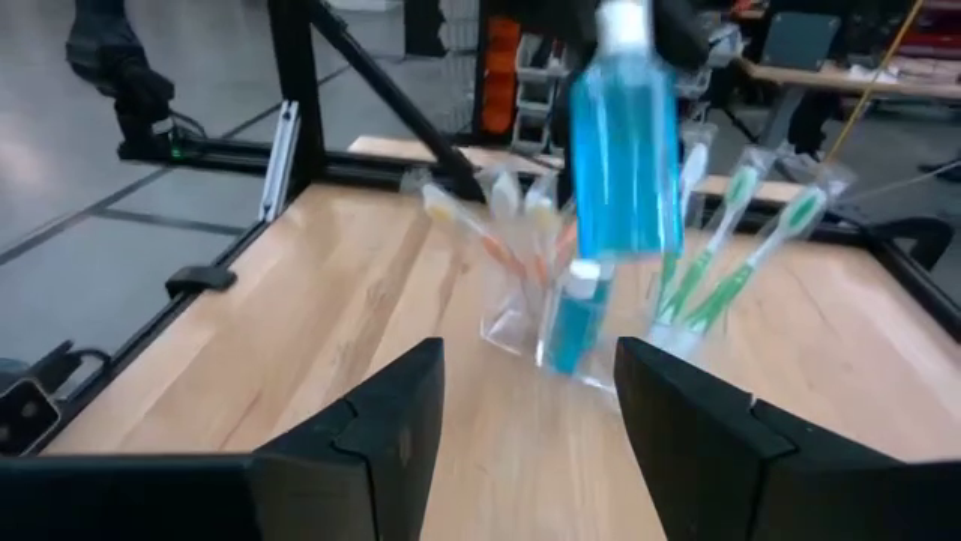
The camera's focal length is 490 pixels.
The toothbrush @ column 799, row 215 lies roughly 0.297 m from the fingertips.
